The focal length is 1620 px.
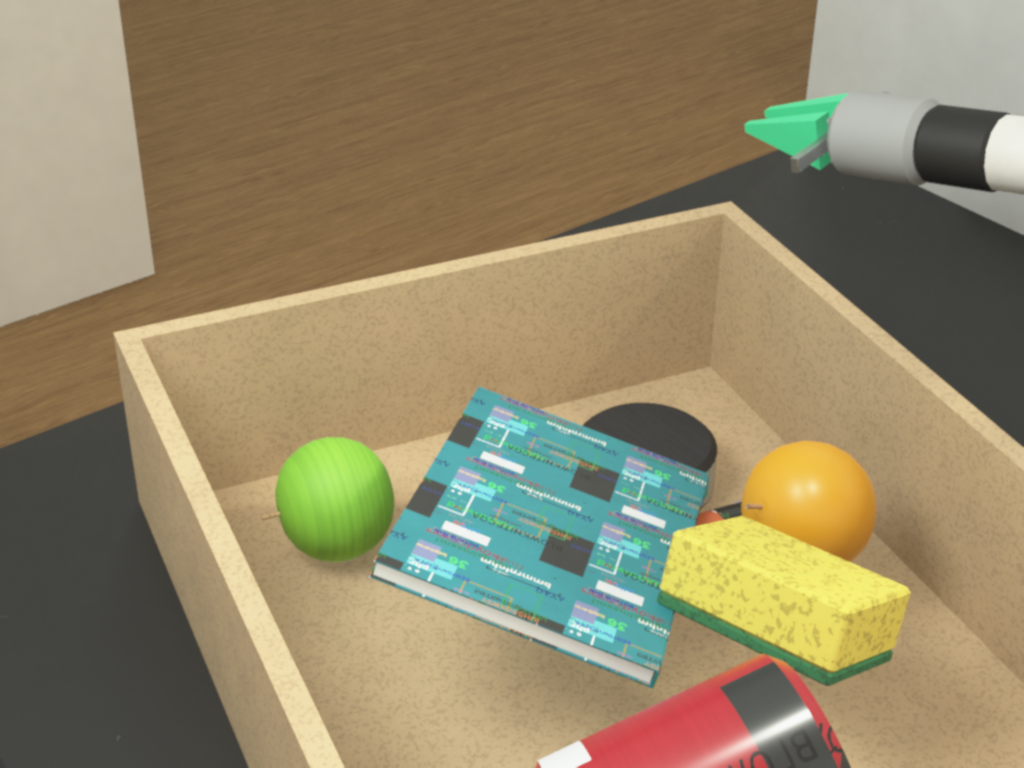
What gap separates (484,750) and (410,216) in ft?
6.135

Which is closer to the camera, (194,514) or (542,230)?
(194,514)

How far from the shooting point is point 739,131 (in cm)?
288.9

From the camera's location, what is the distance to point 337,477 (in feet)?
2.899

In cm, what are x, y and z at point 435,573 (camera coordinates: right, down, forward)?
(-3.5, 8.8, 74.8)

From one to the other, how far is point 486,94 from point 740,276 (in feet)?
6.719

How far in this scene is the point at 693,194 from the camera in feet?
4.299

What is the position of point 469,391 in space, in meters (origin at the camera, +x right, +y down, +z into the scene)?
(-0.027, 0.005, 1.019)

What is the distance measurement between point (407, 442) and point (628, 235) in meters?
0.190

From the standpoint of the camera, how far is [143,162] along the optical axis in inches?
108.90

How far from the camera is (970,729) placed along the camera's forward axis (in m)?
0.820

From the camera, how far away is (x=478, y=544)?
780mm

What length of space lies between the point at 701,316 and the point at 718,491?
0.140m

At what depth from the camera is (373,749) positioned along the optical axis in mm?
806

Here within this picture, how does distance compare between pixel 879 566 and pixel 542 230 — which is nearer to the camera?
pixel 879 566

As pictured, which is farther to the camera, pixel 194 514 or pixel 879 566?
pixel 879 566

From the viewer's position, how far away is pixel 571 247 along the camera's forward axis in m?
0.993

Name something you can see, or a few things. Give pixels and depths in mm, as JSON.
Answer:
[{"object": "book", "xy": [547, 534], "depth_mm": 807}]
